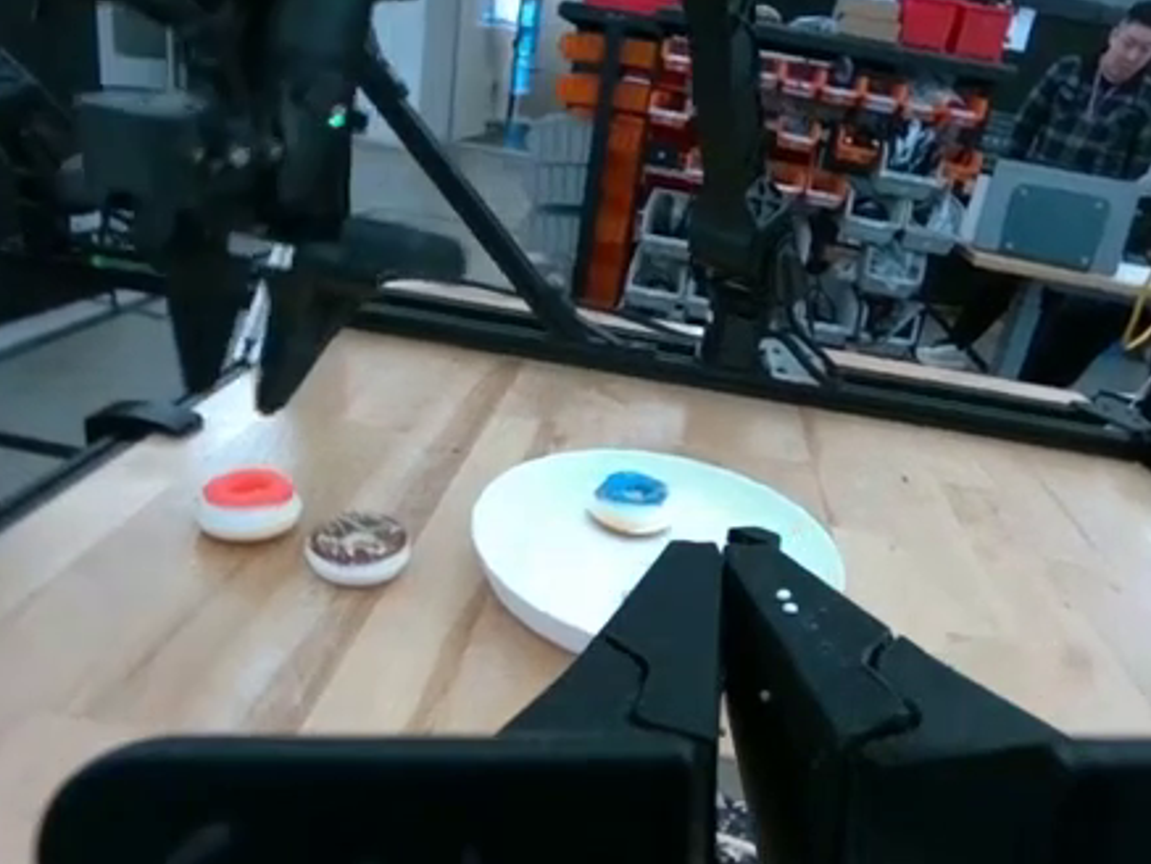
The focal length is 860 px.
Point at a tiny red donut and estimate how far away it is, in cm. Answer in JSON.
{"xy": [251, 488], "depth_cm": 42.8}
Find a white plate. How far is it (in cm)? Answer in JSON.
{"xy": [562, 565], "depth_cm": 42.9}
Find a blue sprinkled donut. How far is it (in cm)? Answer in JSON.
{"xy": [625, 488], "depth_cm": 48.0}
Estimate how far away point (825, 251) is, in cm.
208.0
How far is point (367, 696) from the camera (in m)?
0.334
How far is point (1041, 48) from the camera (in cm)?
336.1
